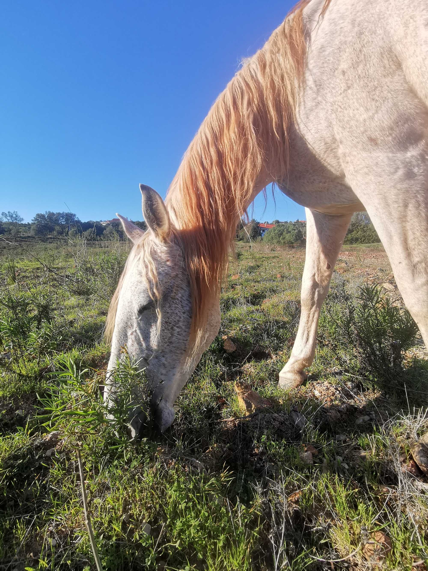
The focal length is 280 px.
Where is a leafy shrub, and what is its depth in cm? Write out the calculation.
Location: (369, 330)
Edge pixels: (329, 296), (402, 359)
Apparent size = √((402 - 329)² + (359 - 296)²) = 96 px
Physical size ≈ 47.8 cm
Depth = focal length × physical size / apparent size = 280 × 47.8 / 96 = 139.4 cm
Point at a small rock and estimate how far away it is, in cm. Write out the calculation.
Location: (250, 398)
Edge pixels: (234, 385), (262, 409)
Apparent size = √((262 - 234)² + (409 - 385)²) = 37 px
Physical size ≈ 16.4 cm
Depth = focal length × physical size / apparent size = 280 × 16.4 / 37 = 124.1 cm
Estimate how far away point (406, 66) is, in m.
0.965
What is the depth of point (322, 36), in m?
1.060
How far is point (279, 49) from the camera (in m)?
1.129
